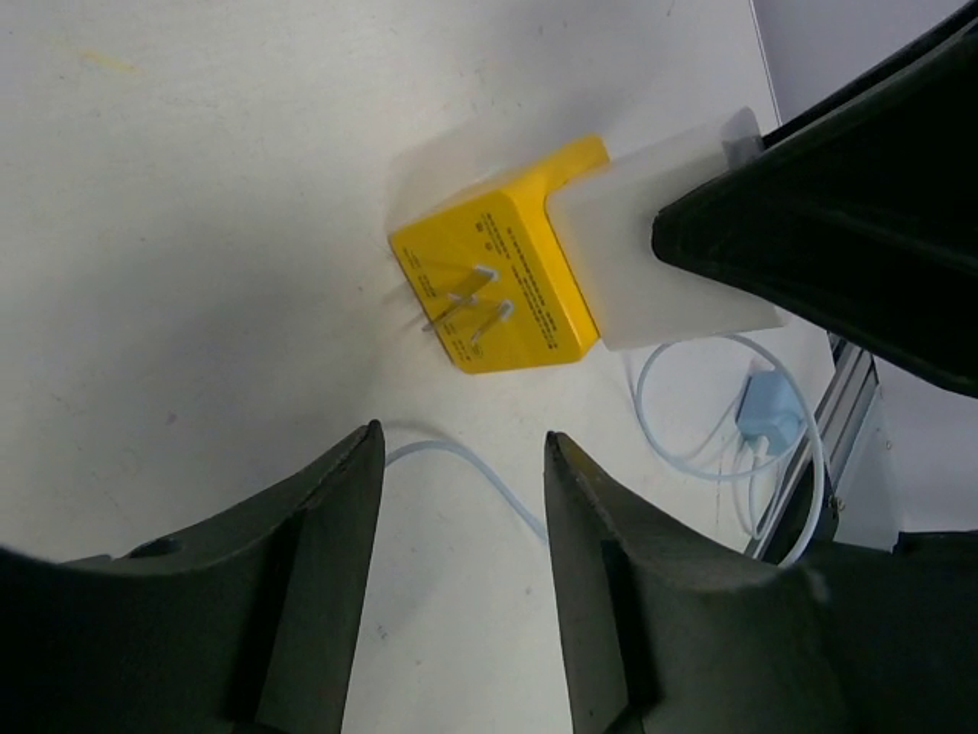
[request] With the gripper at the image centre, which of its sides is more likely to bump the white charger block at column 647, row 302, right or left?
[reply] right
[request] Which vertical edge of the frame is not the closest one to the white charger block at column 647, row 302, left or right?
[reply] left
